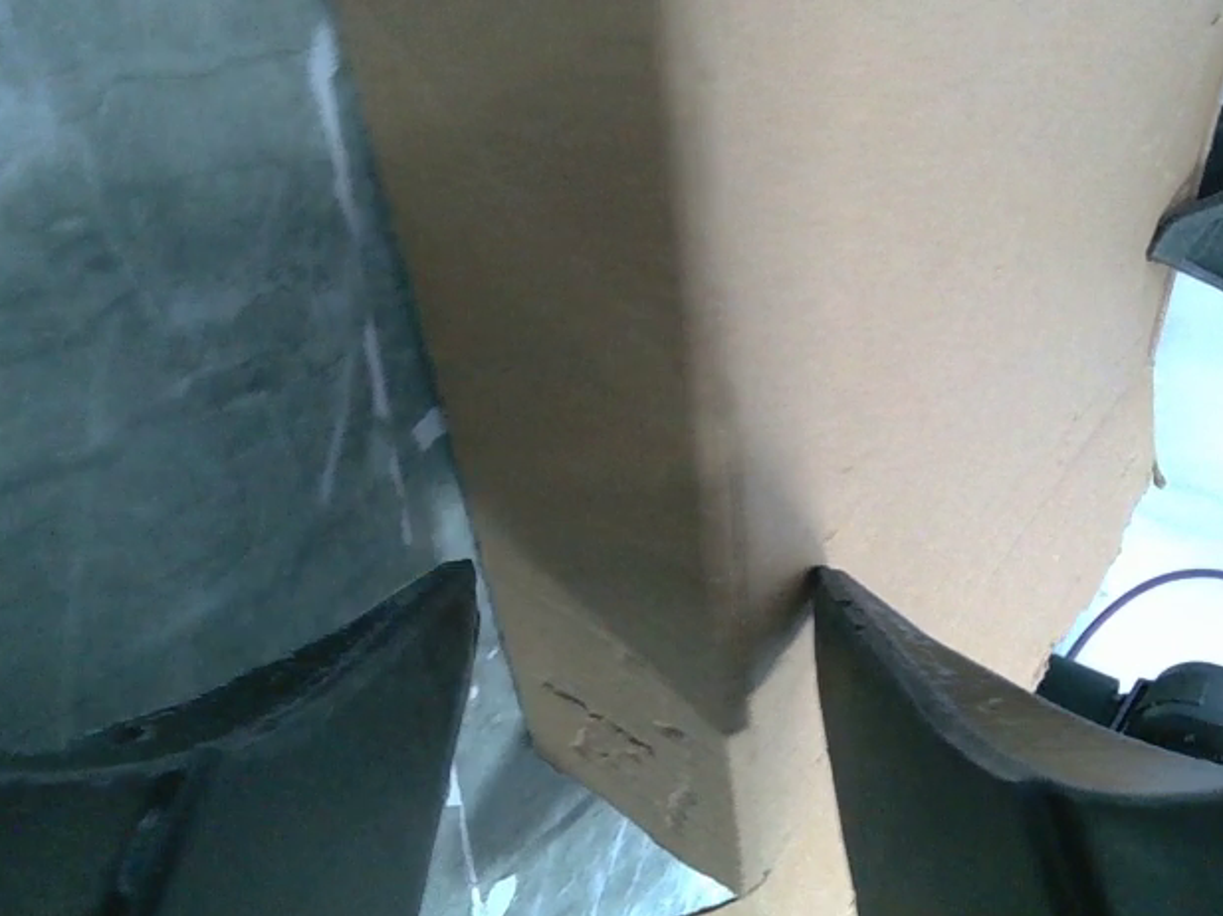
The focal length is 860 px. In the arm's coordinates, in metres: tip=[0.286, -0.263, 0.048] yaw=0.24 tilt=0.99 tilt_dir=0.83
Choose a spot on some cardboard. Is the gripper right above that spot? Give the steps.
Cardboard: at (776, 217)
Going straight down, the gripper lands at: (642, 581)
Gap right in the image ≈ -0.008 m (measured in the arm's xy plane; from this camera angle, the point appears right of the landing spot)
Gap up in the image ≈ 0.064 m
Image right, in the arm's axes = (cos(yaw), sin(yaw)) = (cos(0.24), sin(0.24)) = (0.971, 0.238)
Image up, in the arm's axes = (-sin(yaw), cos(yaw)) = (-0.238, 0.971)
Move = gap right * image right + gap up * image up = -0.008 * (0.971, 0.238) + 0.064 * (-0.238, 0.971) = (-0.023, 0.060) m
New position = tip + move = (0.286, -0.263) + (-0.023, 0.060) = (0.263, -0.203) m
Length of the move = sqrt((-0.023)^2 + 0.060^2) = 0.064 m
Lined up (within 0.02 m)? 0.064 >= 0.02, so no
